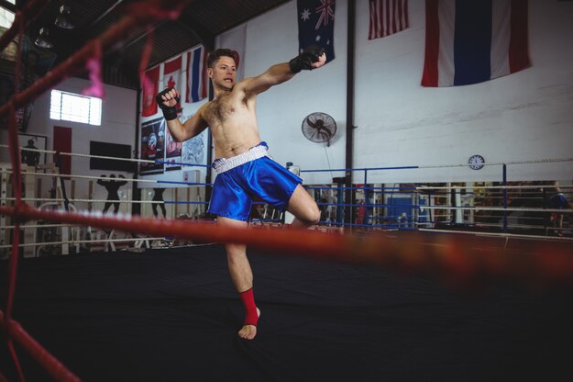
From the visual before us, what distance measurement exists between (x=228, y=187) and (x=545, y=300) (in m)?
1.92

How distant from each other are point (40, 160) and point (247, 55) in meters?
5.79

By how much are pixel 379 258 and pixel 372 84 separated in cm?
537

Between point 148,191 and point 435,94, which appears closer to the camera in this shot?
point 435,94

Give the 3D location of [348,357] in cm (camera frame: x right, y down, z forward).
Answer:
(22, 58, 123)

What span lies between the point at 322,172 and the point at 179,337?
454cm

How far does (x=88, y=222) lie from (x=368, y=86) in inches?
207

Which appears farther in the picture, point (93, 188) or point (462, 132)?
point (93, 188)

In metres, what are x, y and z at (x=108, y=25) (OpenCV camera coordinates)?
(-3.94, -3.67, 7.78)

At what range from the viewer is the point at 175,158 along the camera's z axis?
28.4ft

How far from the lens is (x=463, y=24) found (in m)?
4.38

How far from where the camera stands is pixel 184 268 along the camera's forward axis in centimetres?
288

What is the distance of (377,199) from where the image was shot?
20.4 feet

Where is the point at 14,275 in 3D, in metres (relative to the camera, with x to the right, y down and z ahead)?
(-0.71, 0.22, 0.92)

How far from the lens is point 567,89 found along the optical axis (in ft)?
12.3

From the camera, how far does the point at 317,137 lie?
5.52 meters

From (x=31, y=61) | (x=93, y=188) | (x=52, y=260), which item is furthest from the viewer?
(x=93, y=188)

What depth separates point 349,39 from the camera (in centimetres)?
547

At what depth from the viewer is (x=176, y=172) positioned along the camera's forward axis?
871cm

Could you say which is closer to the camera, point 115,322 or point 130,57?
point 115,322

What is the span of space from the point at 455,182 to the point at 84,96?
9181mm

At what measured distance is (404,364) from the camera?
1185mm

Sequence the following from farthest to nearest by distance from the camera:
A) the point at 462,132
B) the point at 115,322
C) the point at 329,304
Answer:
1. the point at 462,132
2. the point at 329,304
3. the point at 115,322
